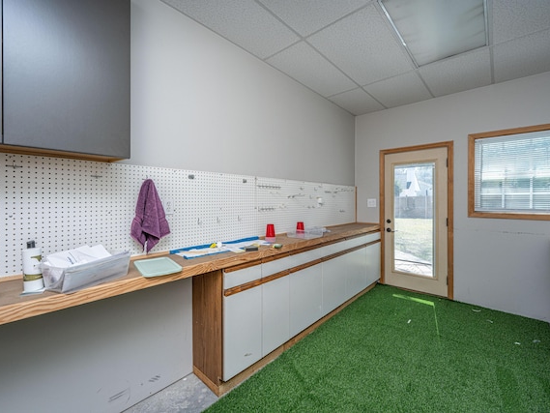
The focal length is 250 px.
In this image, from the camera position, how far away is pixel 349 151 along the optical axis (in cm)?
404

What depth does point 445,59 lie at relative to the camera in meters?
2.53

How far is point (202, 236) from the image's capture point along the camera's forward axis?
78.5 inches

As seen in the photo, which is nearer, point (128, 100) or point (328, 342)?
point (128, 100)

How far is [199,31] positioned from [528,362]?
383cm

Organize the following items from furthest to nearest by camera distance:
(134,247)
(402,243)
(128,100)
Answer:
(402,243)
(134,247)
(128,100)

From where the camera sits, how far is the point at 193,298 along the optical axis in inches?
75.3

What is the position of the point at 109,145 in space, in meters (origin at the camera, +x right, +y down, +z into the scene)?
(-0.85, -0.31, 1.25)

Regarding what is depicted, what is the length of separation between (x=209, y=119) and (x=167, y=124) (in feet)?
1.22

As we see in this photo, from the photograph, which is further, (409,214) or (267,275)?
(409,214)

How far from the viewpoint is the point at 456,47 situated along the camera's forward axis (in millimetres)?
2338

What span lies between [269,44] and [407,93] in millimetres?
2093

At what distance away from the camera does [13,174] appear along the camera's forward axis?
1.21 metres

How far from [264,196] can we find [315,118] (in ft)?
4.87

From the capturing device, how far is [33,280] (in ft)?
3.49

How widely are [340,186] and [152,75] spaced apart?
9.32 feet

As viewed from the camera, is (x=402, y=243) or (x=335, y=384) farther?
(x=402, y=243)

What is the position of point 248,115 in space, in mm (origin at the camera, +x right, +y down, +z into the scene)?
(-258, -891, 2407)

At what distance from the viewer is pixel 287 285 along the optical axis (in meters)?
2.11

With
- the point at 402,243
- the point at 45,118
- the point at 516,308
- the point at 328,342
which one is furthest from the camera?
the point at 402,243

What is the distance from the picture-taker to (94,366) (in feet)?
4.80

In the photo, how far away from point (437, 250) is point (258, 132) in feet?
9.76

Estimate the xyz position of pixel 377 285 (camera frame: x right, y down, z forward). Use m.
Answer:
(1.60, 1.24, 3.85)
